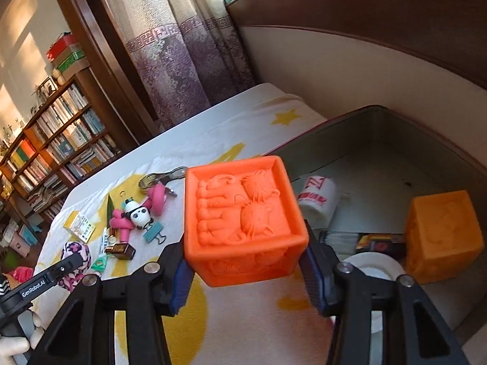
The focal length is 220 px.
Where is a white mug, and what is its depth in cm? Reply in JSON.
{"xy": [314, 200], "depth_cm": 19.1}
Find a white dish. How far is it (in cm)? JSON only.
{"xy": [373, 264], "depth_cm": 13.7}
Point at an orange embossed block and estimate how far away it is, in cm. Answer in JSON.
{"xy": [243, 217], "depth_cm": 9.5}
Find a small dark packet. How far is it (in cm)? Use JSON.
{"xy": [378, 242], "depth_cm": 15.8}
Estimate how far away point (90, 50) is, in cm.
119.8
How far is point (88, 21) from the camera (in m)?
1.103
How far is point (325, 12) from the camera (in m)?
0.231
